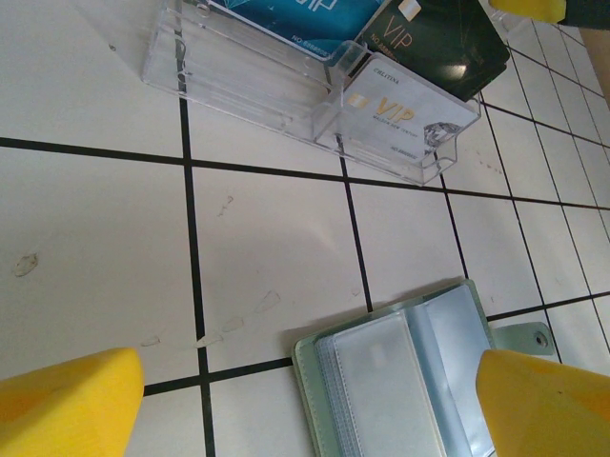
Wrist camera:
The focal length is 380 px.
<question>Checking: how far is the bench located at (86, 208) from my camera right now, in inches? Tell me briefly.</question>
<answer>Around 6.0in.</answer>
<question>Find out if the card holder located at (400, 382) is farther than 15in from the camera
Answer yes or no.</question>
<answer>No.</answer>
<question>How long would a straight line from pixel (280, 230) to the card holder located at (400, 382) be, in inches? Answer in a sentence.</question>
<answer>My estimate is 4.0in.</answer>
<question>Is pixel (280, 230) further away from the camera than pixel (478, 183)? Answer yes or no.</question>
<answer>No.</answer>
